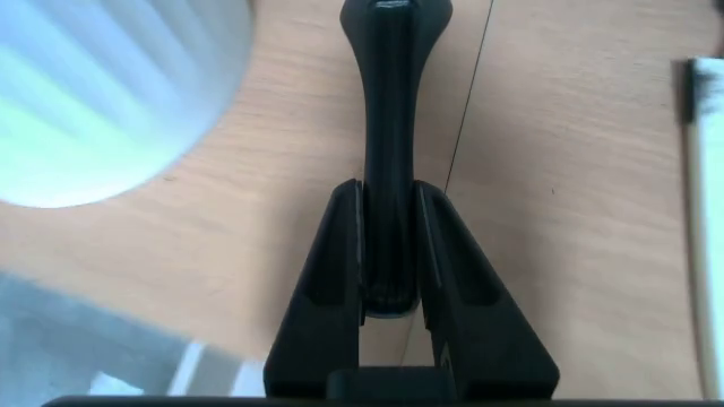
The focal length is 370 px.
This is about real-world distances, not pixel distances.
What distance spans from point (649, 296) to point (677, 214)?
0.045m

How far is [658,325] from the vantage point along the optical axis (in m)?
0.153

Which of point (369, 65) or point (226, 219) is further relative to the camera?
point (226, 219)

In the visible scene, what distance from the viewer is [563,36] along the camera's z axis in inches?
8.60

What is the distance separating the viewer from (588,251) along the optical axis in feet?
0.550

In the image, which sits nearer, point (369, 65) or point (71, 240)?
point (369, 65)

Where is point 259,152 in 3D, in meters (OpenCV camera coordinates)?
(-0.055, -0.028, 0.200)

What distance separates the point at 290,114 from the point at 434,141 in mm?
82

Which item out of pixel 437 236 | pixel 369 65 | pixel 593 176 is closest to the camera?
pixel 437 236

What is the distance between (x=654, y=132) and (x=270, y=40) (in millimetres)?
216

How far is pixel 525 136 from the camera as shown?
0.196m

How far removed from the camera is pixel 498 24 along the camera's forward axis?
0.744ft

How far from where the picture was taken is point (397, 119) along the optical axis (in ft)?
0.451

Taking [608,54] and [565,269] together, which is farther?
[608,54]

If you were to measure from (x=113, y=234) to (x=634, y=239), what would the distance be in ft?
0.837

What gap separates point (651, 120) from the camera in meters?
0.193

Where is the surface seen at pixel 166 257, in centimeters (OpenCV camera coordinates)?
(-9.6, 2.7, 18.2)

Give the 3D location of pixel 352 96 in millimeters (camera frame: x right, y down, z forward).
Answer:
(-5, -61, 208)

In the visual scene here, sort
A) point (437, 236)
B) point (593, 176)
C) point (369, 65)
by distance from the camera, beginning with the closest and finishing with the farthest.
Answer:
point (437, 236)
point (369, 65)
point (593, 176)

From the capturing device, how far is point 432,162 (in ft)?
0.633

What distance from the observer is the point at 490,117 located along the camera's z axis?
202 mm

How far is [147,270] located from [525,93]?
0.222 metres

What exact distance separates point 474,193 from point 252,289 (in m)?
0.118
